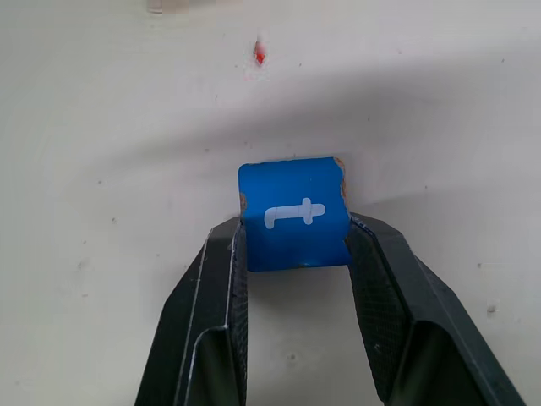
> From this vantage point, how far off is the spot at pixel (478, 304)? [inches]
Somewhere near 4.0 in.
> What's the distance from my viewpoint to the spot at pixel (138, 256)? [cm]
10.5 cm or so.
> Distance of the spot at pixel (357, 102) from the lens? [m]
About 0.116 m.
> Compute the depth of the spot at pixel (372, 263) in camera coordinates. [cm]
The camera is 7.5 cm from the spot at pixel (372, 263).
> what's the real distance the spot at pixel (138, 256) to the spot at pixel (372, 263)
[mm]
It comes to 72 mm.
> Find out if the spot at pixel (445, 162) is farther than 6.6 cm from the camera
yes
